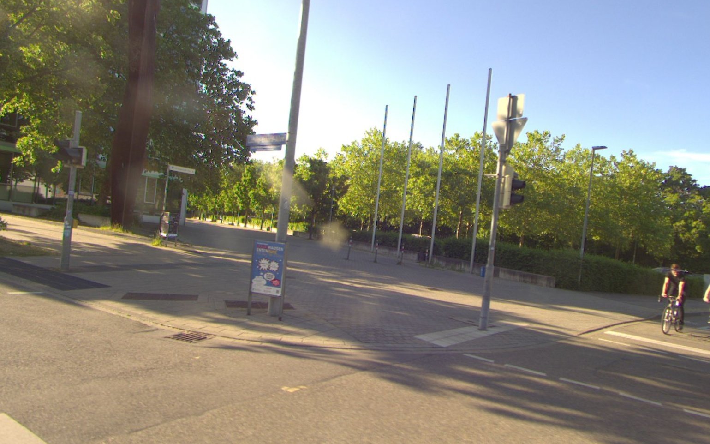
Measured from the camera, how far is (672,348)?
9.26 metres

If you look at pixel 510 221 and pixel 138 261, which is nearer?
pixel 138 261

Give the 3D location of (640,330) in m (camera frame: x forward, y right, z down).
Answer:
(11.47, 7.56, 2.75)

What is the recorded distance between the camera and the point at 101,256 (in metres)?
14.2

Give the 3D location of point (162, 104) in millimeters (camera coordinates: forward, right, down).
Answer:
(27231, -10988, -6442)

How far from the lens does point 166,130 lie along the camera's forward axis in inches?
1125

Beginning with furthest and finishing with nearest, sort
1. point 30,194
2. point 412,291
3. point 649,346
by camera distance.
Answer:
point 30,194, point 412,291, point 649,346

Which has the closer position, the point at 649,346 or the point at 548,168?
the point at 649,346

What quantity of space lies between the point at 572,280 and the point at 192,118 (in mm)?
23034

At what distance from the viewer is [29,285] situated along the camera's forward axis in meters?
8.96

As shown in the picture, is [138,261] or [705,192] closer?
[138,261]

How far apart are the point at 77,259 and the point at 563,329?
1274cm

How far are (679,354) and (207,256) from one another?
47.5ft

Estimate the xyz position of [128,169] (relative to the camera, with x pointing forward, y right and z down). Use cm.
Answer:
(2240, -1065, -235)

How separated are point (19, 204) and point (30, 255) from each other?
77.1ft

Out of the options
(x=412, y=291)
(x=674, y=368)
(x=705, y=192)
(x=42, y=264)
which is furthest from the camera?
(x=705, y=192)

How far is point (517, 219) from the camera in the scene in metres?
37.5

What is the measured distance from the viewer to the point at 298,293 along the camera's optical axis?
10839mm

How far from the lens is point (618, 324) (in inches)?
466

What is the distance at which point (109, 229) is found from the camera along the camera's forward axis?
23034mm

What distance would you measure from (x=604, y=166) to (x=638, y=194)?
18.9 feet

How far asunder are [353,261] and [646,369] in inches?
605

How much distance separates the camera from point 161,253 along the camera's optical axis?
16.3 meters
